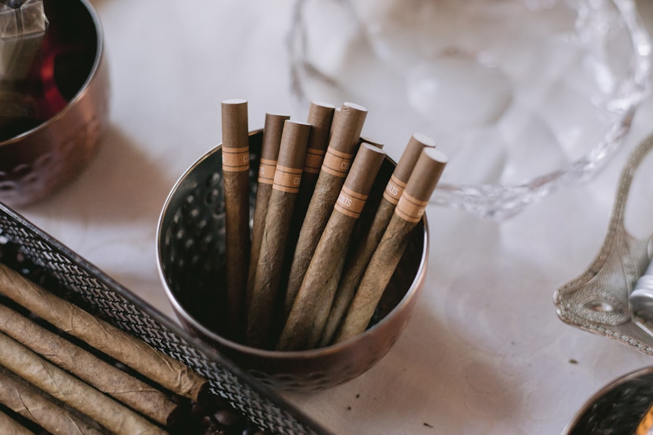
lens-to-cigar at pixel column 236, row 205 distance (cm)	26.7
the point at column 422, row 124 distance to camera (cm)	37.2
deeper of the point at column 307, row 364 and the point at column 623, row 308	point at column 623, row 308
depth at the point at column 443, row 372 (cm)	29.1
real distance the cigar at pixel column 236, row 205 to the point at column 623, row 308 (cm)	13.9
